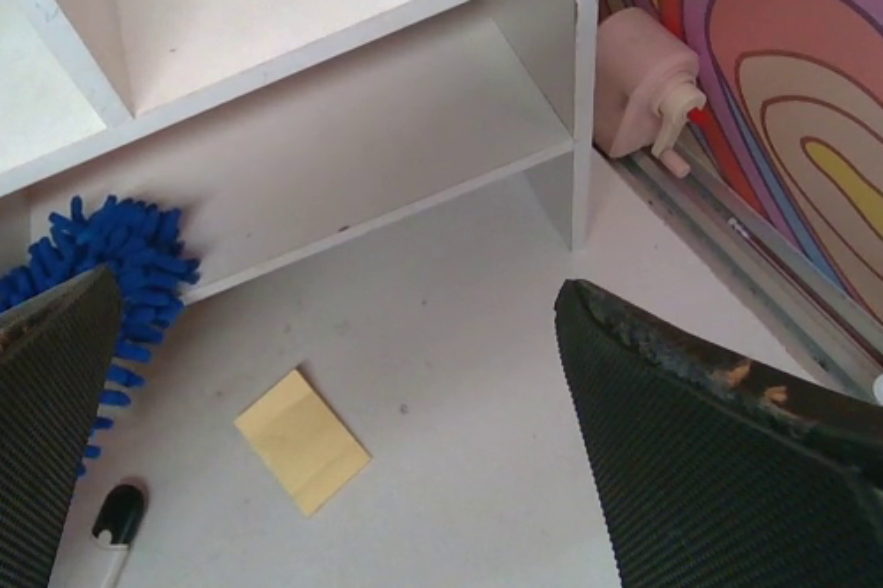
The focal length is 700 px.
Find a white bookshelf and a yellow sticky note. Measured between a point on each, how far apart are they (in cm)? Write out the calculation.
White bookshelf: at (332, 37), depth ≈ 26.7 cm
Yellow sticky note: at (297, 435), depth ≈ 43.8 cm
Gap across the image ≈ 20.9 cm
Depth gap = 43.8 - 26.7 = 17.1 cm
Distance = √(gap across the image² + depth gap²) = √(20.9² + 17.1²) = 27.0 cm
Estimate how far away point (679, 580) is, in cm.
9.7
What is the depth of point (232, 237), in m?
0.385
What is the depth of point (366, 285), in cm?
48.8
